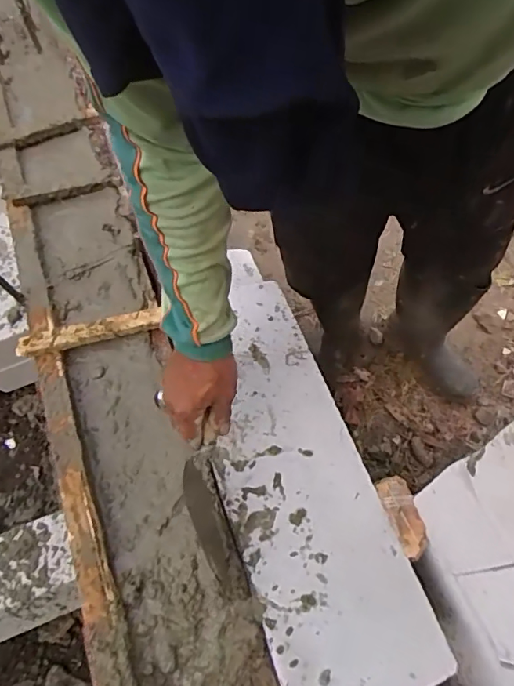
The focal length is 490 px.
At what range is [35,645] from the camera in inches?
33.98

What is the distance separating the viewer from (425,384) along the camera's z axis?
114.8 cm

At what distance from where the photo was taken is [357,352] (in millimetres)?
1181

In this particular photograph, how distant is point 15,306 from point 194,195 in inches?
22.24

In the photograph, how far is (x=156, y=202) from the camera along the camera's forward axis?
44.0 centimetres

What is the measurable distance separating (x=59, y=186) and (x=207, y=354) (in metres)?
0.517

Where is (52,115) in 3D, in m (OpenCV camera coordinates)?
(-0.389, -0.436, 0.937)

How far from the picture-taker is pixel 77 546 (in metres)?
0.623

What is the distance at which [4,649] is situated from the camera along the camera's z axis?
84.7cm

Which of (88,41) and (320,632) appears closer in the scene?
(88,41)

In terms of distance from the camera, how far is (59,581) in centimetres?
70.1

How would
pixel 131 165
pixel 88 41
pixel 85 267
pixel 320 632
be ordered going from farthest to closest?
pixel 85 267
pixel 320 632
pixel 131 165
pixel 88 41

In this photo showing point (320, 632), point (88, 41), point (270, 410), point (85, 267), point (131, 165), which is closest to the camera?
point (88, 41)

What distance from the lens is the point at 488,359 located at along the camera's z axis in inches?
45.99

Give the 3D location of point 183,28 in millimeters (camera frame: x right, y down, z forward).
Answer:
(-28, -121, 183)

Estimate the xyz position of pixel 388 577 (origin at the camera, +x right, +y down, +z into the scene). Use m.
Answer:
(0.166, 0.292, 0.637)

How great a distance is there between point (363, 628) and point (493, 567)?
183 mm

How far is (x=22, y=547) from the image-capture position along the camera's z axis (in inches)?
28.30

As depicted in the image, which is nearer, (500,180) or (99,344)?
(500,180)

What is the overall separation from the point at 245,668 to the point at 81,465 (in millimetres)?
309

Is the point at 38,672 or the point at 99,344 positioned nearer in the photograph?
the point at 99,344

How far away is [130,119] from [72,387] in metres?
0.463

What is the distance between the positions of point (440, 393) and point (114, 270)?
0.767 metres
